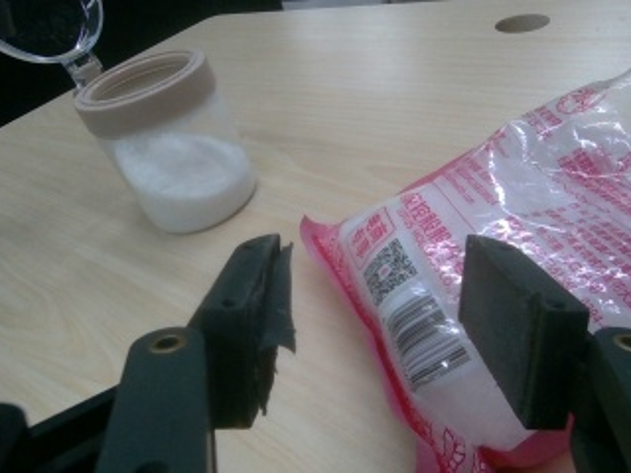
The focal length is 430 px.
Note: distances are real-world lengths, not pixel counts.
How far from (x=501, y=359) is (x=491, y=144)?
12.5 centimetres

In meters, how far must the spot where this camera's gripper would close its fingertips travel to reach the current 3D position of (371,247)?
0.064

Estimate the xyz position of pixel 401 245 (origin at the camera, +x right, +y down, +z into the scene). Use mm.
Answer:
(33, 3, 162)

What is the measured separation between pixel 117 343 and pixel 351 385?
13.1cm

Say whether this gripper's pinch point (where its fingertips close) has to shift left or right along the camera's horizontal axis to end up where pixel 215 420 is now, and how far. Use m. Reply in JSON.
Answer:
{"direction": "left", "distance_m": 0.030}

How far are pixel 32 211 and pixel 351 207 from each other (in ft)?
0.918

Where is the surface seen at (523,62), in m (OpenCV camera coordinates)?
(0.173, -0.145, 0.348)

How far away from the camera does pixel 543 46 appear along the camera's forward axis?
361 mm

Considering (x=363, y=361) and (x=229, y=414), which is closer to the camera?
(x=229, y=414)

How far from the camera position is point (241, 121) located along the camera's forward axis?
0.396m

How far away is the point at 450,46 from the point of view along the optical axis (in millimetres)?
408

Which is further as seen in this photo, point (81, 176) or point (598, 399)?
point (81, 176)

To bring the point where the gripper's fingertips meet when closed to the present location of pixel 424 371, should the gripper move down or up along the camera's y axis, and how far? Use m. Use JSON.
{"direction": "down", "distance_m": 0.035}

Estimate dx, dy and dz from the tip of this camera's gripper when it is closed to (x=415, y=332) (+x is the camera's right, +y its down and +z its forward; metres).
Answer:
(0.019, 0.024, 0.025)

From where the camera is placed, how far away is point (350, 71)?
0.419 metres

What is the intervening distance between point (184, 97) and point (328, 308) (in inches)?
5.43

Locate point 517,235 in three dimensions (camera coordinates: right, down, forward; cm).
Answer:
(6.8, 0.0, 14.1)

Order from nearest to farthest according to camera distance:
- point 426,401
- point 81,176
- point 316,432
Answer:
point 426,401, point 316,432, point 81,176

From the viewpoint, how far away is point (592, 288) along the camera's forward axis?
12.0 cm

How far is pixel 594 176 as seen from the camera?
0.158m

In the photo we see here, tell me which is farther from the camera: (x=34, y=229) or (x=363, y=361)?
(x=34, y=229)

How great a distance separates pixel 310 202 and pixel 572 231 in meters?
0.168

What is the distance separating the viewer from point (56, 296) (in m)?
0.274

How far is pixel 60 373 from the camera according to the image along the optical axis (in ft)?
0.739

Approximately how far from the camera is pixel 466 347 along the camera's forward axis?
0.126 m

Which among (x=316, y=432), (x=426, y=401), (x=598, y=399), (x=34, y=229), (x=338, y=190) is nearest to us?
(x=598, y=399)

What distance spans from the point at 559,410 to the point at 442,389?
58mm
